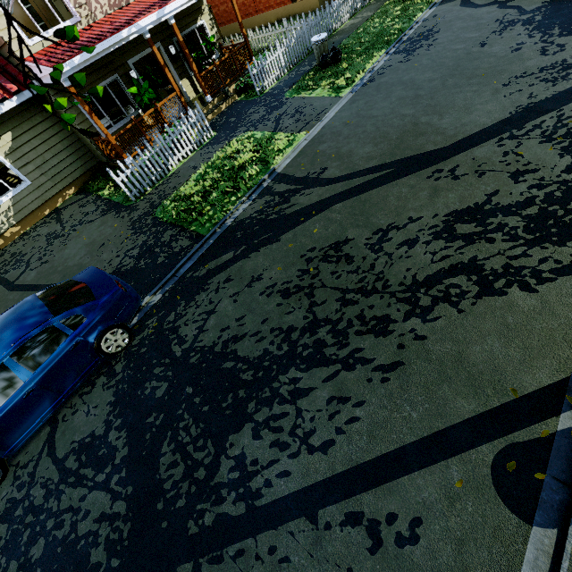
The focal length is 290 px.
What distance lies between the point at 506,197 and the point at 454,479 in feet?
14.8

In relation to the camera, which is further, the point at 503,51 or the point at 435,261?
the point at 503,51

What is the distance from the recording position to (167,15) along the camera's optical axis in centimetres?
999

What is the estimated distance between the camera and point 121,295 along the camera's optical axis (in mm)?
5344

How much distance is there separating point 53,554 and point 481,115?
35.8ft

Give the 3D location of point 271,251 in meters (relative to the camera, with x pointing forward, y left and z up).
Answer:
(6.04, 0.31, 0.73)

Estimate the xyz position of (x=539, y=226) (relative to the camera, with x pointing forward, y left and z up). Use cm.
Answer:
(438, -388, 91)

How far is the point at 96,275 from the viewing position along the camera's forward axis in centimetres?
568

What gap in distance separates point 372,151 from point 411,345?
17.1 ft

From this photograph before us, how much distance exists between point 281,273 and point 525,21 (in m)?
10.9

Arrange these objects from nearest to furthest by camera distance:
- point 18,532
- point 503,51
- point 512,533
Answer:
point 512,533, point 18,532, point 503,51

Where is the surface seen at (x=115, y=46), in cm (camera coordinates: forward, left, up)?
(917, 546, 770)

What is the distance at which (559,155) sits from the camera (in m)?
5.09

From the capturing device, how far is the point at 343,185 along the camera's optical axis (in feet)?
21.7

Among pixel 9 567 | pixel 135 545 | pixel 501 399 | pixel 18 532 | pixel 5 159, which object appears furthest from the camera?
pixel 5 159

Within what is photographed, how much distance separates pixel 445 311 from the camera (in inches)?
160

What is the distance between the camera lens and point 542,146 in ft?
17.6

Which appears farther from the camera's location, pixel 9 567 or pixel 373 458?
pixel 9 567

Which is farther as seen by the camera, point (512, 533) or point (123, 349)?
point (123, 349)

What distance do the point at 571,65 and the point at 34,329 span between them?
1221 centimetres

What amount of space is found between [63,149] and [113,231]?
5545mm

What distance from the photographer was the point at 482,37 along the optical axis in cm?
883

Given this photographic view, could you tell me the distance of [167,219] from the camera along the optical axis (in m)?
8.19
